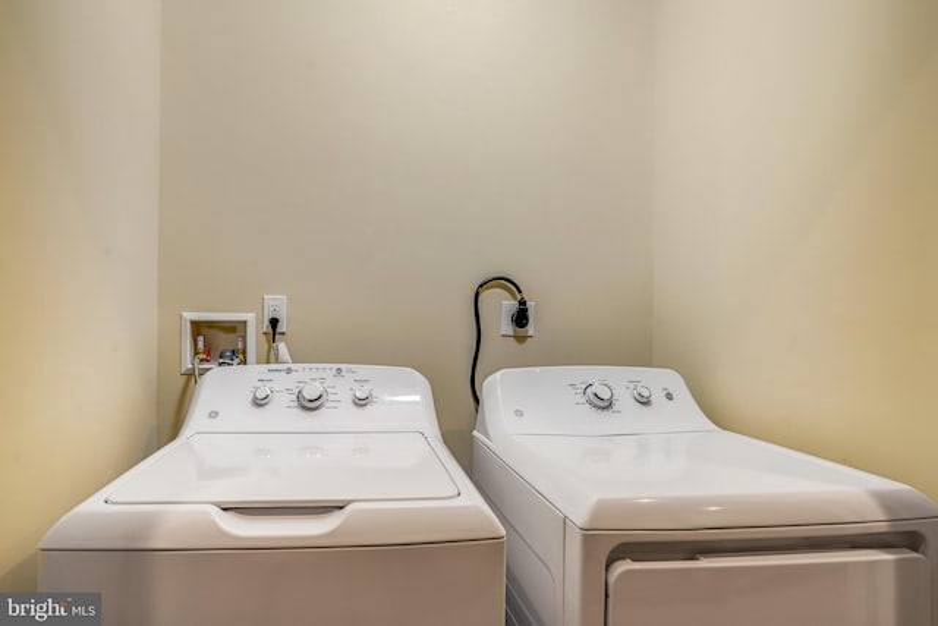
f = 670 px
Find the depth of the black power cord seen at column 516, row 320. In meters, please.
1.93
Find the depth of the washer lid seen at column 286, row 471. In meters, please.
1.17
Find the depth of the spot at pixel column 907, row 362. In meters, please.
1.22
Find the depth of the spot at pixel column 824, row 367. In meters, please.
1.39
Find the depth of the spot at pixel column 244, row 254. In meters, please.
1.81
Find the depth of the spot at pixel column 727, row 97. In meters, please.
1.71
